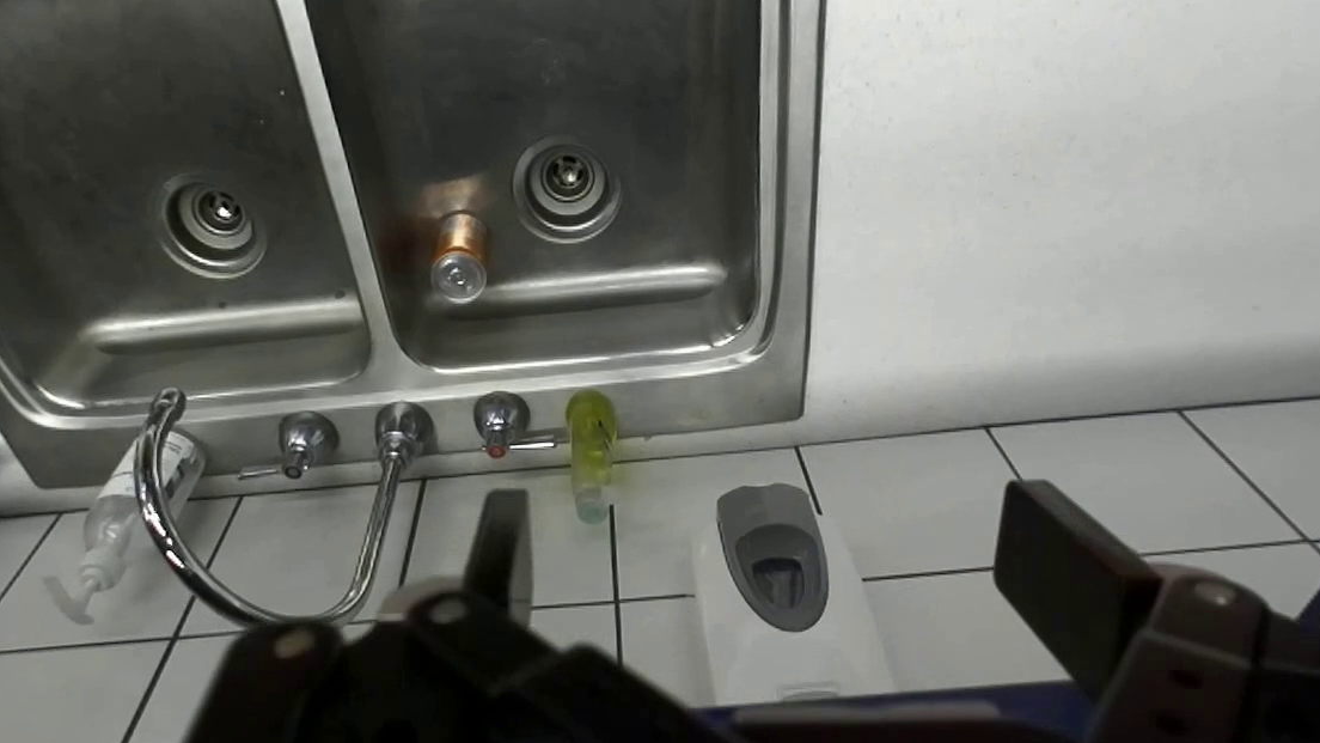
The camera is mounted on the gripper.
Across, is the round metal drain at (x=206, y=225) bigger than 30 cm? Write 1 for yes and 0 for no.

0

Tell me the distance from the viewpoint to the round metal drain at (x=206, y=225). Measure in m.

0.918

